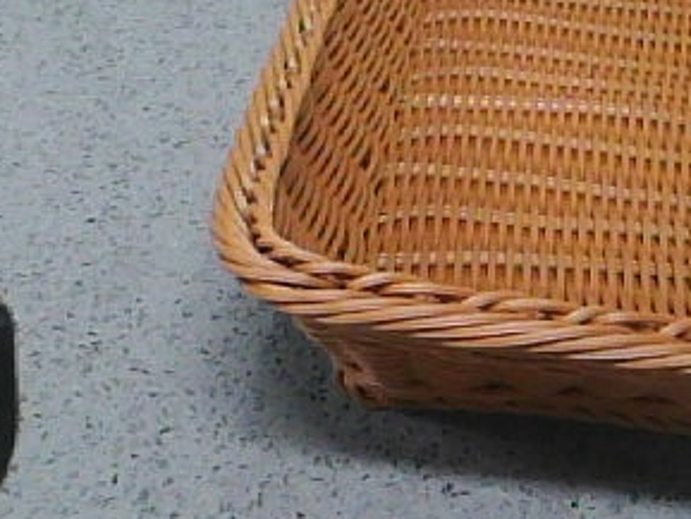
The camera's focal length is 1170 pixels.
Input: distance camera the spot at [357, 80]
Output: 39.7 centimetres
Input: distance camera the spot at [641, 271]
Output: 36.6 centimetres
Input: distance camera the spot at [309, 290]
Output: 27.4 centimetres
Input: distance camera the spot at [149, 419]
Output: 33.3 centimetres
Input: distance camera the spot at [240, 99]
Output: 44.8 centimetres
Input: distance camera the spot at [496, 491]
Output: 31.7 centimetres
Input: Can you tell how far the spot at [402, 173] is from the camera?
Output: 39.9 centimetres
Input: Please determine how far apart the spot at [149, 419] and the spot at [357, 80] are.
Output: 13.4 centimetres
